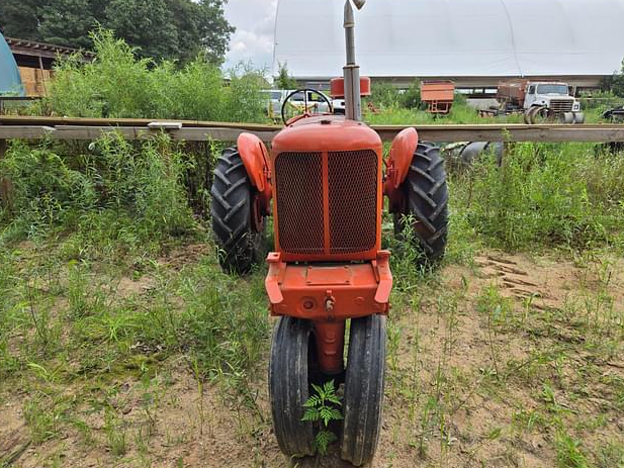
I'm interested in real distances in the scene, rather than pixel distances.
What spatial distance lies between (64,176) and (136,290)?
76.2 inches

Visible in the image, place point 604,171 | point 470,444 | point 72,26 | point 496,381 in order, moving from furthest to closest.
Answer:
point 72,26 > point 604,171 > point 496,381 > point 470,444

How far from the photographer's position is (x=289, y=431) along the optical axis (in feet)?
6.35

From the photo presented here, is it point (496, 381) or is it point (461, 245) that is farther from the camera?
point (461, 245)

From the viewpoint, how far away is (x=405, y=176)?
342cm

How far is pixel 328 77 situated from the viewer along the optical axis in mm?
33189

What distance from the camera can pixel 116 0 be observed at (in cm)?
2904

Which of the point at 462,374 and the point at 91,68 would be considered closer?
the point at 462,374

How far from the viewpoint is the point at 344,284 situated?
196 centimetres

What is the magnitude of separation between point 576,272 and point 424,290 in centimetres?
145

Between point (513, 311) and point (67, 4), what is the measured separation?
3426 cm

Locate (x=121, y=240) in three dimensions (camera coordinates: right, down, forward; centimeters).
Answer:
(-177, 6, 430)

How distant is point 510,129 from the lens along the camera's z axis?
17.2 feet

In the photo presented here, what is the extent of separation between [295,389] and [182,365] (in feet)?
3.66

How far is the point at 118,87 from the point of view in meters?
6.12

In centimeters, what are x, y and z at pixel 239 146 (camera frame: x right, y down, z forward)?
(-55, -66, 347)

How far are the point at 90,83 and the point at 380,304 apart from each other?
583 cm

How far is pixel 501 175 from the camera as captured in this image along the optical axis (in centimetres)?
491

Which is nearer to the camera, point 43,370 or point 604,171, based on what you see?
point 43,370

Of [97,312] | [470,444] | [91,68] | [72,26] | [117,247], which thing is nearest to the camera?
[470,444]

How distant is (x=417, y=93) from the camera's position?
2361 centimetres

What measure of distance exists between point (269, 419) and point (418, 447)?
2.41ft

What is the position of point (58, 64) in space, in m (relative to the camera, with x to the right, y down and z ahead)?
(-4.06, -2.72, 7.36)
